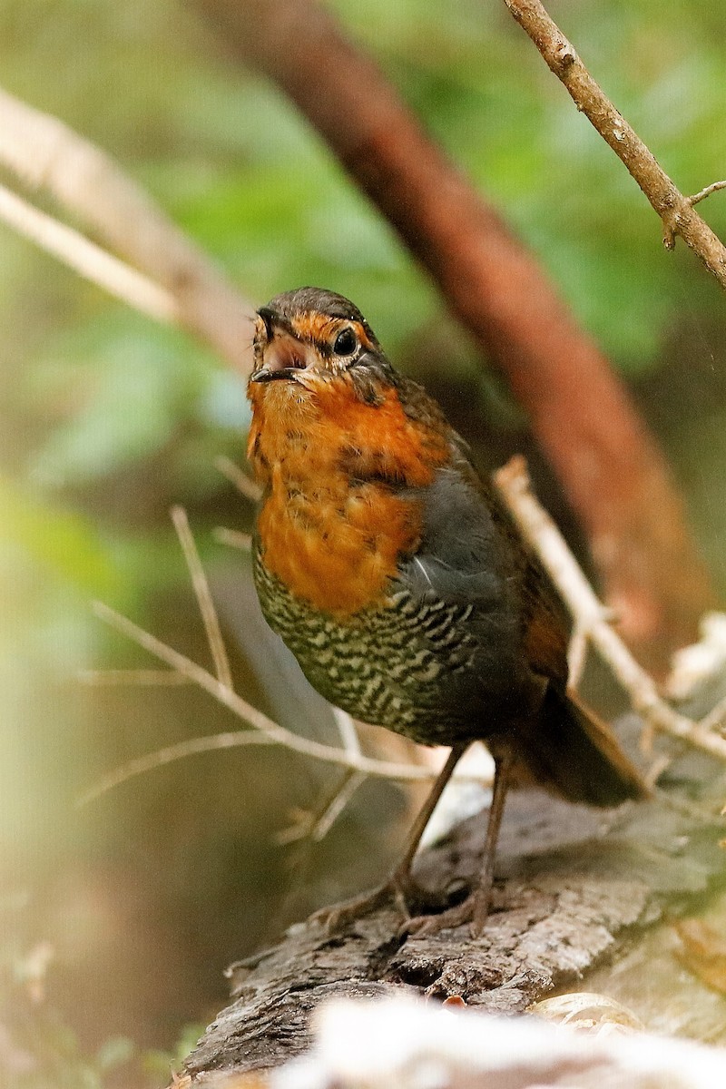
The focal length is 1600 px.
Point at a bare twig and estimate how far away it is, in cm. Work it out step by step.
Position in the image: (257, 715)
Opposite edges: (93, 608), (479, 780)
Size in the image = √((479 - 93)² + (780 - 608)²) = 423 px
Physical size ≈ 12.0 cm
Distance = focal length × physical size / size in the image = 1600 × 12.0 / 423 = 45.4 cm
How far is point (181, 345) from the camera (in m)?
0.507
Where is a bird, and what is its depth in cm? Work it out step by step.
Position in the image: (408, 578)
Opposite edges: (273, 299), (482, 927)
Size in the image = √((482 - 273)² + (927 - 299)²) = 662 px
Physical size ≈ 14.8 cm
Distance = focal length × physical size / size in the image = 1600 × 14.8 / 662 = 35.8 cm
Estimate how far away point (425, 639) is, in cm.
35.7
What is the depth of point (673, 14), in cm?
44.5
